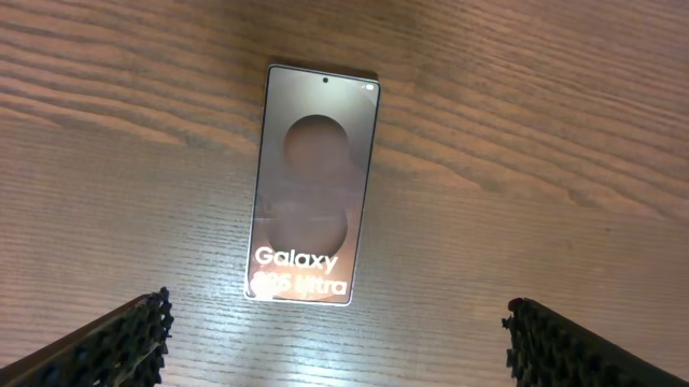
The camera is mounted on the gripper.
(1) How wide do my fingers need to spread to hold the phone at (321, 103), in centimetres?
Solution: 7
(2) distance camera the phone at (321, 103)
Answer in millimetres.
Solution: 233
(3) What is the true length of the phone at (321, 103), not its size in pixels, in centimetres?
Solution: 16
